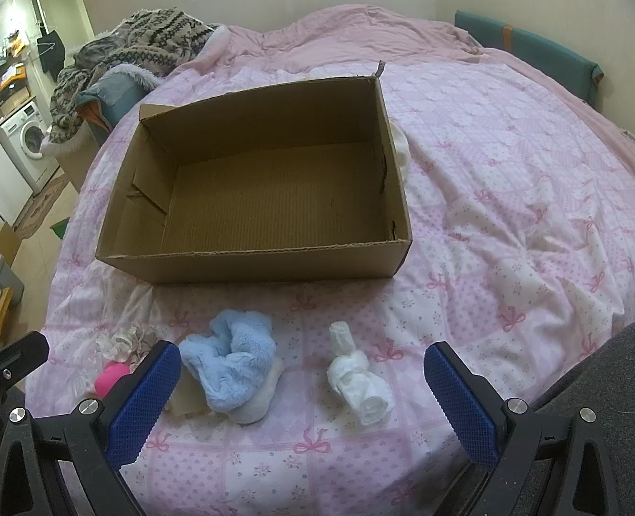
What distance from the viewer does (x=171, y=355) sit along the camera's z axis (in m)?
0.099

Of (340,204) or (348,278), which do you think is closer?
(348,278)

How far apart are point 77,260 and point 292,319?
37.7 cm

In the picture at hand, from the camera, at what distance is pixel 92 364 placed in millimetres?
239

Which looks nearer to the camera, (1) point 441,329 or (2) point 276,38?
(1) point 441,329

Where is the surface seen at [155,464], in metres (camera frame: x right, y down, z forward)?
(-0.127, 0.166, 0.164)

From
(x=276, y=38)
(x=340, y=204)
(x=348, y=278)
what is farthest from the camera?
(x=276, y=38)

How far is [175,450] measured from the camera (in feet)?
0.581

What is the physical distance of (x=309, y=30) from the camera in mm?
1131

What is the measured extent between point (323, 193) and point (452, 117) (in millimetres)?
362

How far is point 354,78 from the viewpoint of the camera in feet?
0.829

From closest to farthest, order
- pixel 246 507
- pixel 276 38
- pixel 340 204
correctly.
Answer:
pixel 246 507, pixel 340 204, pixel 276 38

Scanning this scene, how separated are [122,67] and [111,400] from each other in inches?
32.25

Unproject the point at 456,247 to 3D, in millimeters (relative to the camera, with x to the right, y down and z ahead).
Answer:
(152, -11, 297)

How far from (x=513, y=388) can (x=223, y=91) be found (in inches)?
32.78

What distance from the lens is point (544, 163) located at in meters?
0.347

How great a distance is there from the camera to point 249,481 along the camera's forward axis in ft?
0.508

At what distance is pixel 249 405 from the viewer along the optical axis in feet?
0.612

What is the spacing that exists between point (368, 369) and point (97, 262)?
368 millimetres

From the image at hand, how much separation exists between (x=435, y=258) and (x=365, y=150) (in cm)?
15.6

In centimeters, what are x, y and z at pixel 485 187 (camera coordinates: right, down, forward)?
(22.8, -9.5, 34.4)

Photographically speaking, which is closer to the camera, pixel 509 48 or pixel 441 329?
pixel 441 329

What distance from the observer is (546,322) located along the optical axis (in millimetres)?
194
